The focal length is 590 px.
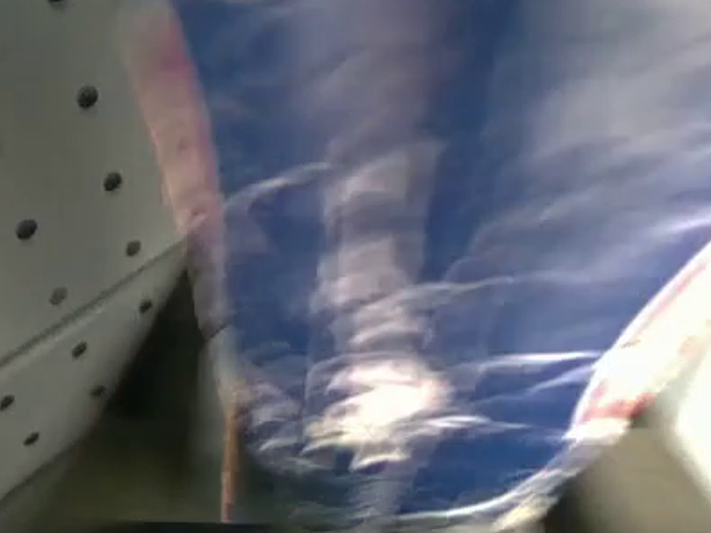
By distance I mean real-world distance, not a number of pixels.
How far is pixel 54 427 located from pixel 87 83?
0.109 metres

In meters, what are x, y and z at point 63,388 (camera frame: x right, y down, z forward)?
(-0.088, 0.037, 0.169)

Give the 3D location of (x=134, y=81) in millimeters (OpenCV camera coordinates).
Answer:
(-52, -44, 136)

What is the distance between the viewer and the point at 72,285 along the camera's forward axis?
0.498 feet

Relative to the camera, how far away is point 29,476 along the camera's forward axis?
0.580 feet

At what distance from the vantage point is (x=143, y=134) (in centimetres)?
14.5

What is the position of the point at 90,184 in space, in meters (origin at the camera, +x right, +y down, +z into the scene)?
(-0.065, -0.020, 0.140)

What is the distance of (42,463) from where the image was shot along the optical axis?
0.587 feet

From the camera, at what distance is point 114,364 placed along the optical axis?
183 millimetres

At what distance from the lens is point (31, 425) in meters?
0.166

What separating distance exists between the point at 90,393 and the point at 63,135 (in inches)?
3.57

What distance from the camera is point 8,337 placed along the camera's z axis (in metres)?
0.143

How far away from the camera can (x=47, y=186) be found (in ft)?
0.428

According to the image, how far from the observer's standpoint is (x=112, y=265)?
0.526 ft
